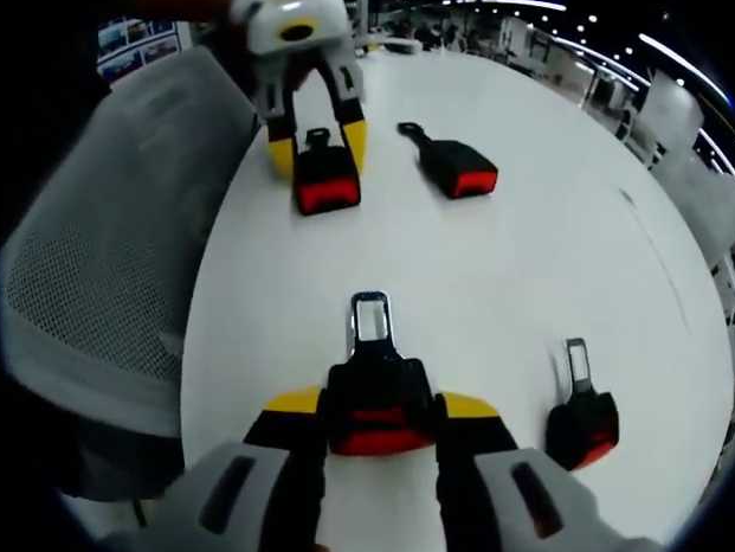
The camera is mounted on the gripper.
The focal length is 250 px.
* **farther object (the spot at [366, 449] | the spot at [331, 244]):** the spot at [331, 244]
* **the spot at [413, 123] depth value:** 278 mm
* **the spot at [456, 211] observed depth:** 197 mm
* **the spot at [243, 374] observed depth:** 130 mm
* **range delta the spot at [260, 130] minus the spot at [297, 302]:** 148 mm
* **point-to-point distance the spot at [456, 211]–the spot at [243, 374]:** 200 mm
